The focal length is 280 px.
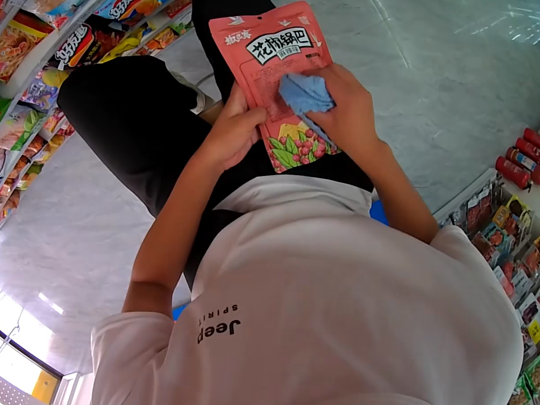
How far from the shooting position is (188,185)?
364 millimetres

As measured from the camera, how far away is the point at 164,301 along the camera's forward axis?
1.231 feet

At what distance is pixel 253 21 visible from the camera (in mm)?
356

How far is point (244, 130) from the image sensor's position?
0.355 meters

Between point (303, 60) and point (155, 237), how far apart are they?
0.341 metres

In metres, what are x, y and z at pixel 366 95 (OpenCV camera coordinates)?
(0.139, -0.145, 0.341)

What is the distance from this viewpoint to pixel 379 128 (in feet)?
4.029

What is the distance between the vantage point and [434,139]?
1.393 meters

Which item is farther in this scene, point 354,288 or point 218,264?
point 218,264

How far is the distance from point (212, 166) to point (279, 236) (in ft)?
0.427

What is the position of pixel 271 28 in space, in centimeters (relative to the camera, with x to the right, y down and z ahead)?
(1.8, -26.1, 35.5)

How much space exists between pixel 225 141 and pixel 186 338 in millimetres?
245

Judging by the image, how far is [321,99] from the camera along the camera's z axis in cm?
33.0

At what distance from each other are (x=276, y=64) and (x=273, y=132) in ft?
0.334

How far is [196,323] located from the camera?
0.259m

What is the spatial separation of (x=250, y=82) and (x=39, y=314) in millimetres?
2357

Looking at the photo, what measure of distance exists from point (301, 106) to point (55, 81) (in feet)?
1.914

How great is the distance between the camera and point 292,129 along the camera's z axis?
388 mm

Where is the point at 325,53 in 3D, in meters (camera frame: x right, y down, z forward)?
(0.100, -0.233, 0.383)
